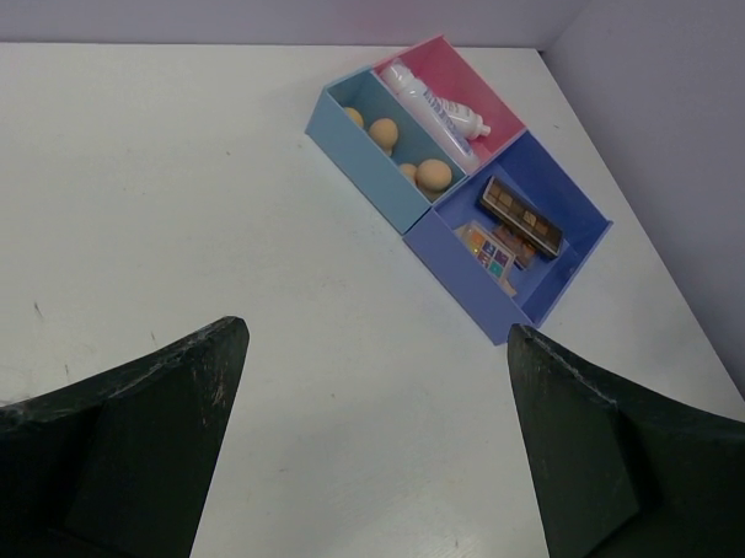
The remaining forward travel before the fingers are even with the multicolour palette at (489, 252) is 311 millimetres.
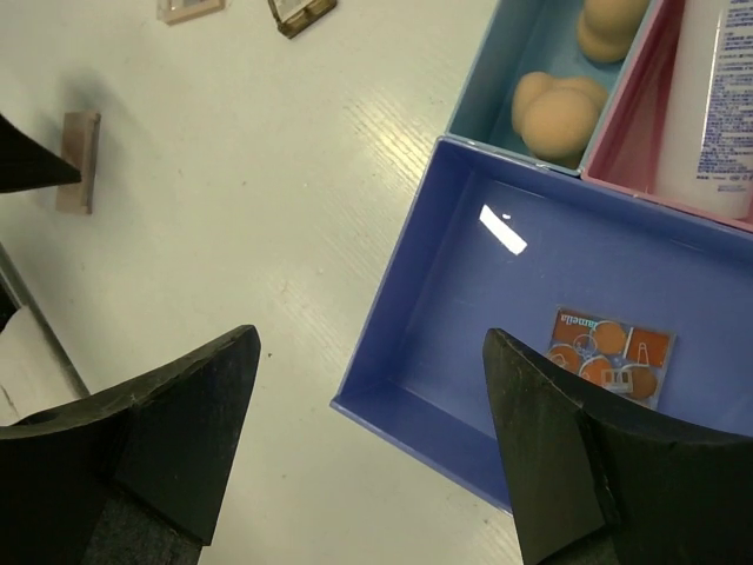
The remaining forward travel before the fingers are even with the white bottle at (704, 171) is 99 millimetres.
